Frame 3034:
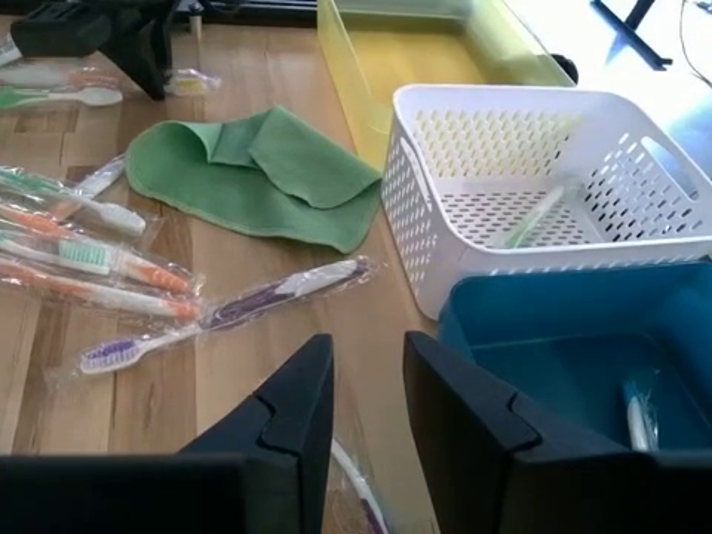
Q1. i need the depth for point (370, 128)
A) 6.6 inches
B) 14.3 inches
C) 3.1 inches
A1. B)

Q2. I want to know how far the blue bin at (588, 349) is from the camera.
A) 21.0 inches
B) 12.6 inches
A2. B)

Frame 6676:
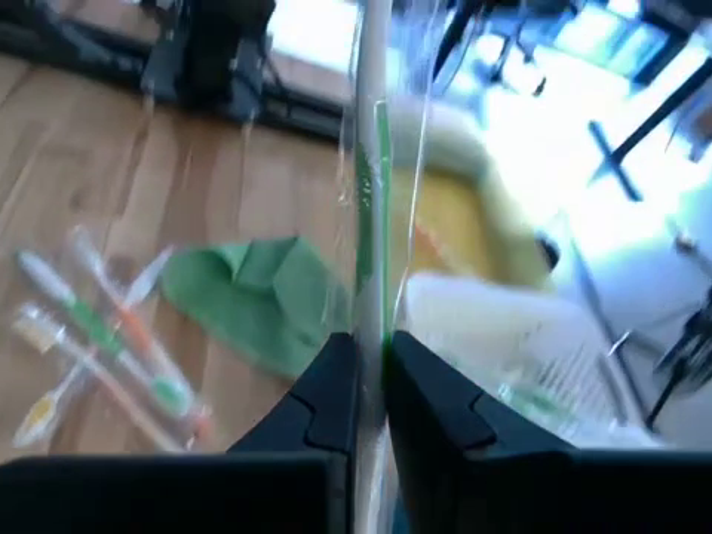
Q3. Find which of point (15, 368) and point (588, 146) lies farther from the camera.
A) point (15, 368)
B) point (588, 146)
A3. B)

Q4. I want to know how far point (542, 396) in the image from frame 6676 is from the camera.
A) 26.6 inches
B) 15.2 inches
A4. B)

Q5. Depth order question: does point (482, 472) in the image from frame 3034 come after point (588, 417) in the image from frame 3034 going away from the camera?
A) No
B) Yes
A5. A)

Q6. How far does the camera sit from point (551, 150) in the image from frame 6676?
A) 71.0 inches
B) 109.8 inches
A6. B)

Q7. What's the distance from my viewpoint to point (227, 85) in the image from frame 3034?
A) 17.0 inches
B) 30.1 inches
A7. A)

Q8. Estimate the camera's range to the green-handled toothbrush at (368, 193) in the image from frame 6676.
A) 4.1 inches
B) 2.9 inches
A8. A)

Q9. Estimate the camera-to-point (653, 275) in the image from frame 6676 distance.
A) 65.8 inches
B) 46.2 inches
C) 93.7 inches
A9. C)

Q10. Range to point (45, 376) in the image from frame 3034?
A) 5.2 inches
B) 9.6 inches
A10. B)

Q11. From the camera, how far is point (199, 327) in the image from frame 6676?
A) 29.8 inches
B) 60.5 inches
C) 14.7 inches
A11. C)

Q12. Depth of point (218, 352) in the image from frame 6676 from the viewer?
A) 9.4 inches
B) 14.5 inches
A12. B)

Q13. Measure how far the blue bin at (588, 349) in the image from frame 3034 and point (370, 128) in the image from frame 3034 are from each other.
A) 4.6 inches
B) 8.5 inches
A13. B)

